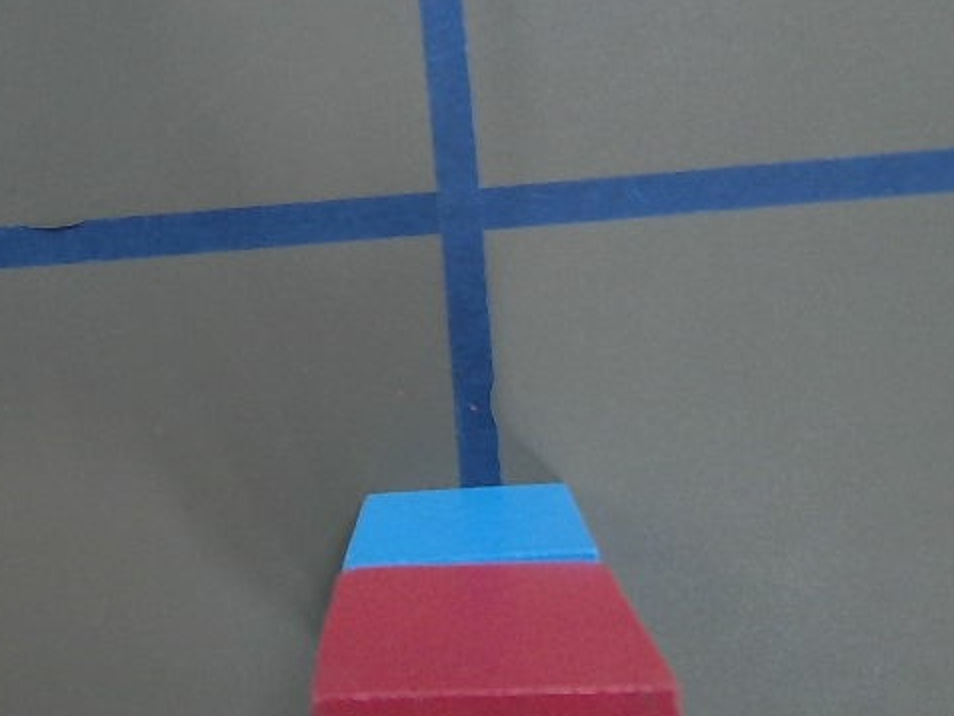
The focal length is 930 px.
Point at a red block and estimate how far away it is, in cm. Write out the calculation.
Location: (449, 663)
Edges: (319, 663), (665, 663)
Size in the image = 665 - 319 = 346 px
True size ≈ 5.0 cm
Distance = focal length × true size / size in the image = 930 × 5.0 / 346 = 13.4 cm
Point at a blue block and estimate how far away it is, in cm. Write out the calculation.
Location: (405, 523)
Edges: (357, 529), (583, 522)
Size in the image = √((583 - 357)² + (529 - 522)²) = 226 px
True size ≈ 4.7 cm
Distance = focal length × true size / size in the image = 930 × 4.7 / 226 = 19.3 cm
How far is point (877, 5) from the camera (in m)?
0.214
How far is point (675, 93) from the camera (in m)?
0.216
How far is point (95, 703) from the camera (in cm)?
22.9
